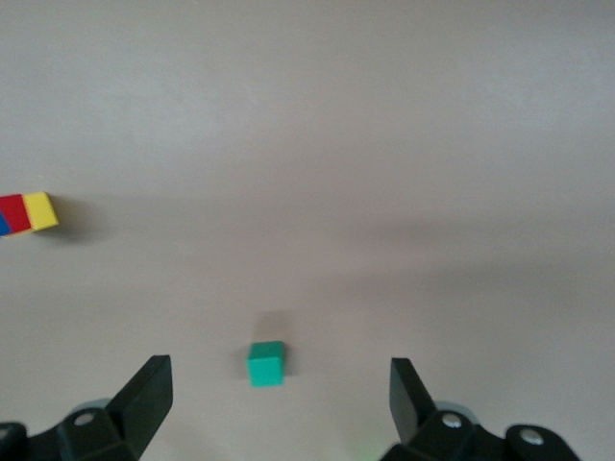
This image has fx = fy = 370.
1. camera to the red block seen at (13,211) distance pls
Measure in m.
0.481
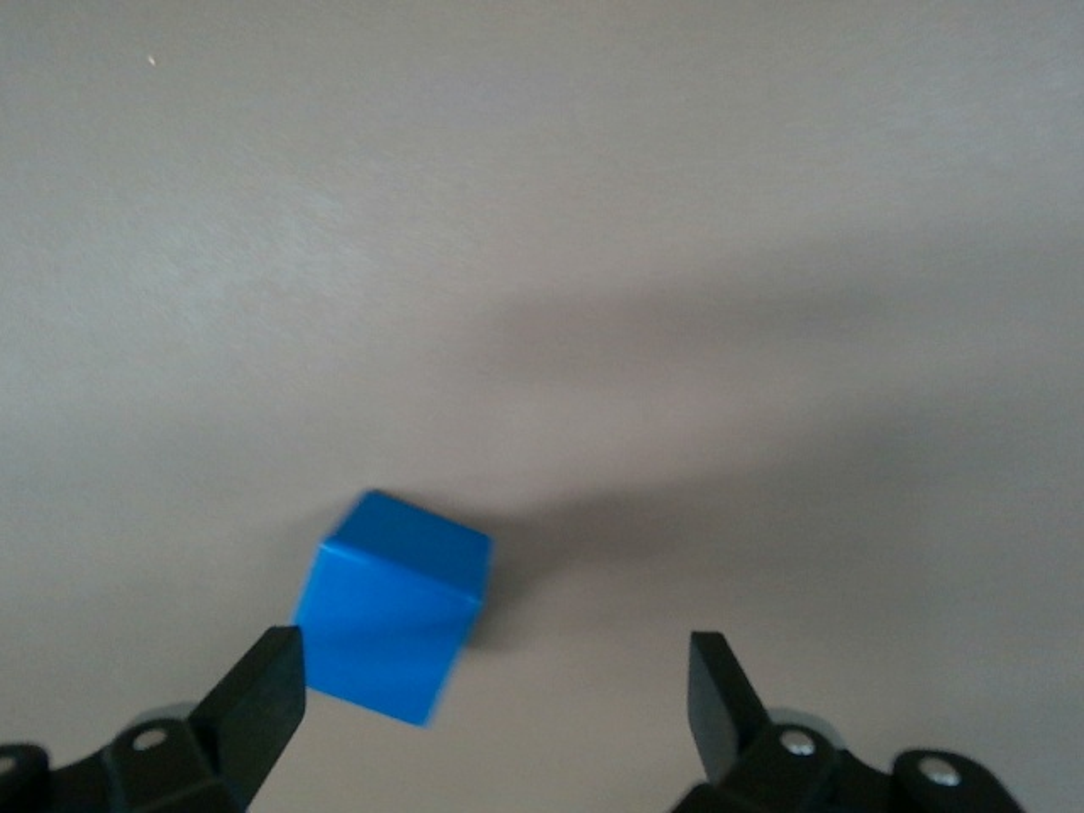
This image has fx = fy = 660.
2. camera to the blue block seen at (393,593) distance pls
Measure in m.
0.193
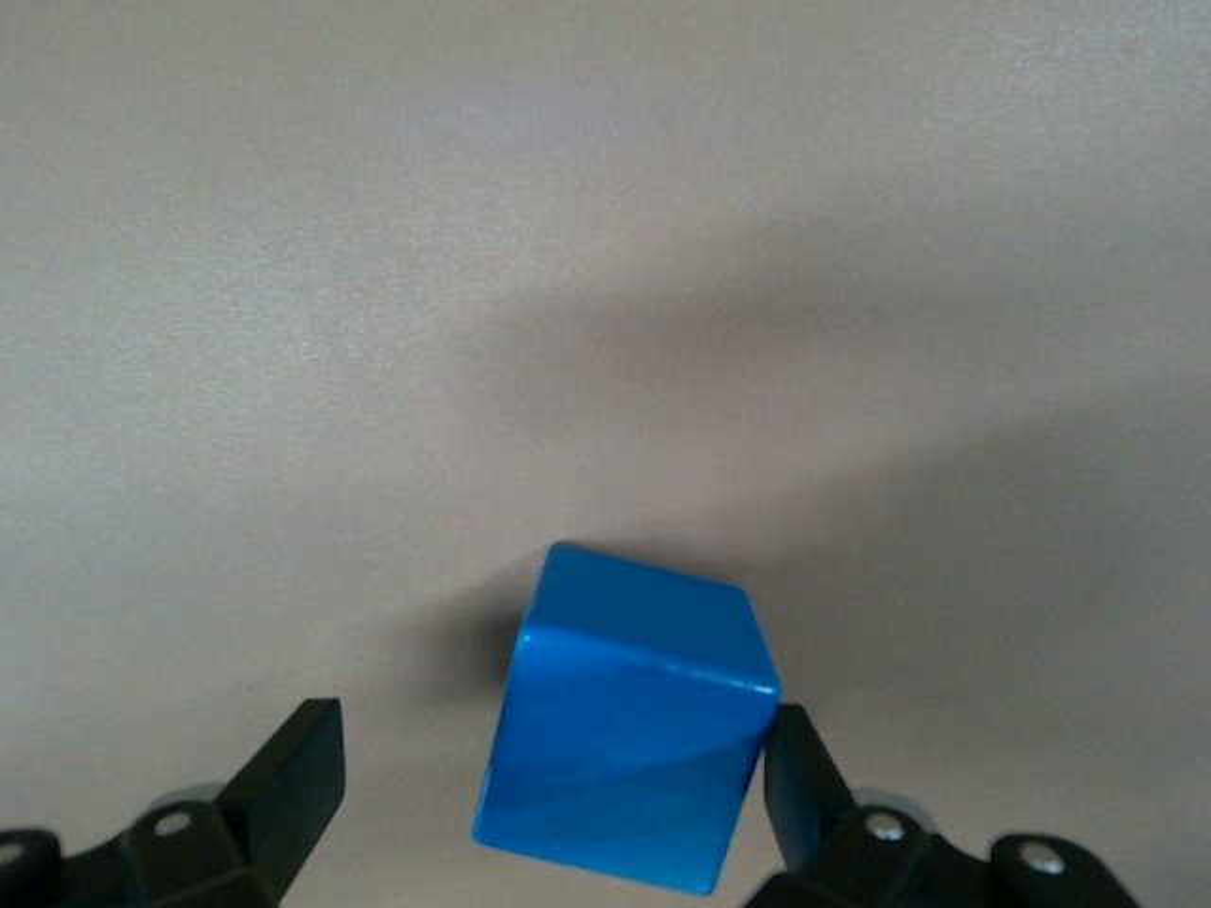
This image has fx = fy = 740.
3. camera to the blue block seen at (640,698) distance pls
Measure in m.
0.135
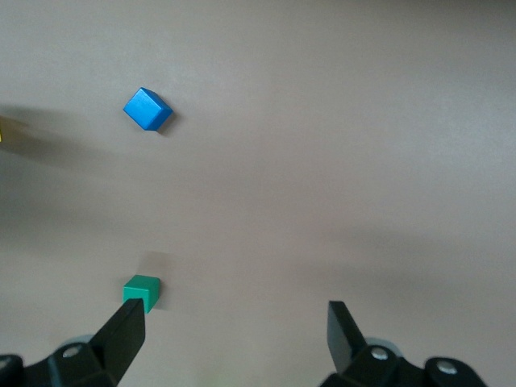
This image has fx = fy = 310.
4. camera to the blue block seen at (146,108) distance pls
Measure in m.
0.502
